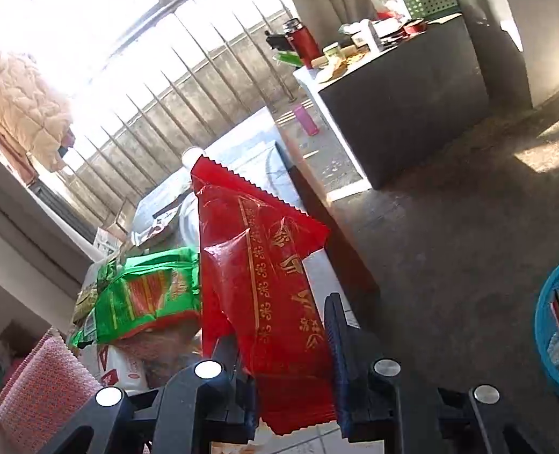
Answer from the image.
Find the depth of the spot at pixel (138, 77).
(1) 120 centimeters
(2) 192 centimeters
(3) 494 centimeters
(4) 308 centimeters
(2) 192 centimeters
Out of the spot at pixel (495, 31) and the spot at pixel (152, 98), which one is the farther away?
(1) the spot at pixel (152, 98)
(2) the spot at pixel (495, 31)
(1) the spot at pixel (152, 98)
Compute the depth of the spot at pixel (238, 332) in camera coordinates.
(1) 5 centimeters
(2) 9 centimeters
(2) 9 centimeters
Does the spot at pixel (121, 352) lie beyond 80 centimeters of the camera?
(1) Yes
(2) No
(2) No
How far away does the spot at pixel (440, 373) sit from the point where this was shot?
(1) 59 centimeters
(2) 40 centimeters
(1) 59 centimeters
Depth reading at the spot at pixel (138, 139)?
(1) 218 centimeters
(2) 394 centimeters
(1) 218 centimeters
